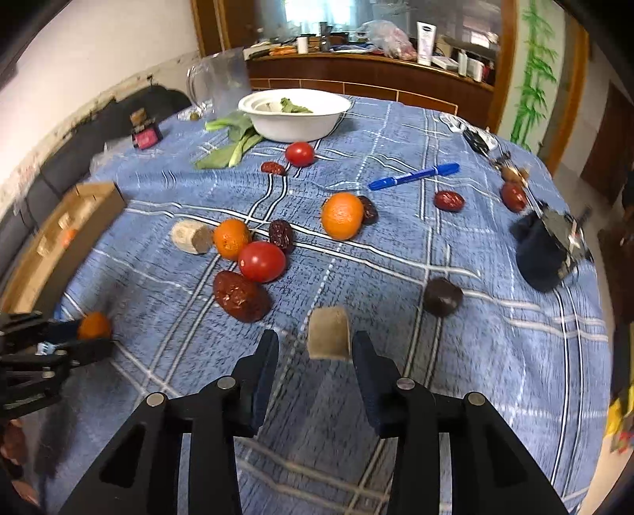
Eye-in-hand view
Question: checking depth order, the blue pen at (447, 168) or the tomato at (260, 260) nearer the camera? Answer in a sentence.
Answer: Of the blue pen at (447, 168) and the tomato at (260, 260), the lower depth value goes to the tomato.

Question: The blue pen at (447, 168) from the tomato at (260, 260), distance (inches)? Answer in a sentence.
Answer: The distance of the blue pen at (447, 168) from the tomato at (260, 260) is about 10 inches.

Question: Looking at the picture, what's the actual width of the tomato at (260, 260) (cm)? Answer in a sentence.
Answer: For the tomato at (260, 260), the width is 3 centimeters.

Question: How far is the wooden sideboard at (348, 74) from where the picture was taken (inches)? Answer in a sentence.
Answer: The distance between the lens and the wooden sideboard at (348, 74) is 25 inches.

